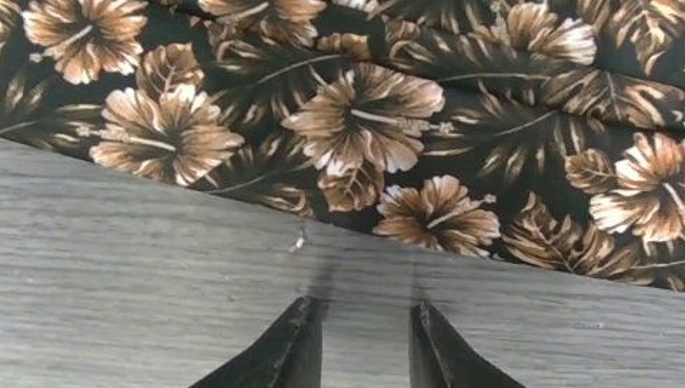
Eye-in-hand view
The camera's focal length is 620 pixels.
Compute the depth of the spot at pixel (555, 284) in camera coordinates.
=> The spot at pixel (555, 284) sits about 14.1 centimeters away.
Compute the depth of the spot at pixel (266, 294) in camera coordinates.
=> The spot at pixel (266, 294) sits about 15.1 centimeters away.
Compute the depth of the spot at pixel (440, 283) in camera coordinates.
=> The spot at pixel (440, 283) sits about 14.4 centimeters away.
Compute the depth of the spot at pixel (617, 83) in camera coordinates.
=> The spot at pixel (617, 83) sits about 12.0 centimeters away.
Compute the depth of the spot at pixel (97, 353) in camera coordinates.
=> The spot at pixel (97, 353) sits about 16.3 centimeters away.
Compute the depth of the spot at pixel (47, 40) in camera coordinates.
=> The spot at pixel (47, 40) sits about 12.6 centimeters away.
